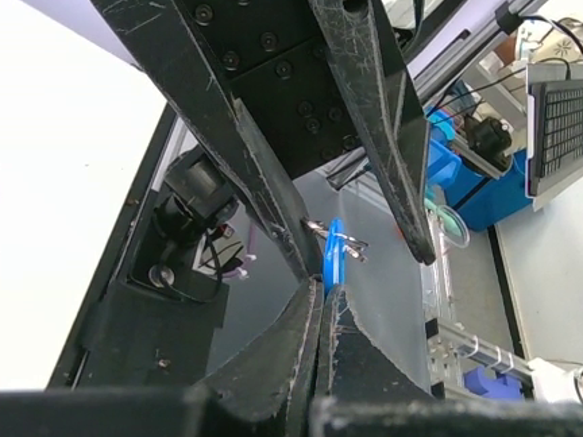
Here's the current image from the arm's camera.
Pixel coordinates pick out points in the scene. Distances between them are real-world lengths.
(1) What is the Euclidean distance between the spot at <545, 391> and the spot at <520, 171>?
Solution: 77.0 inches
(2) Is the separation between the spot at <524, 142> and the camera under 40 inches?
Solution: No
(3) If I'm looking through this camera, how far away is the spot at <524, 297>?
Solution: 107.1 inches
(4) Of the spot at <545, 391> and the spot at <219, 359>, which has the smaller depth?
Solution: The spot at <219, 359>
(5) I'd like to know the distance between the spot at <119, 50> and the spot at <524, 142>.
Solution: 47.4 inches
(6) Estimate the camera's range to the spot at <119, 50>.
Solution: 32.8 inches
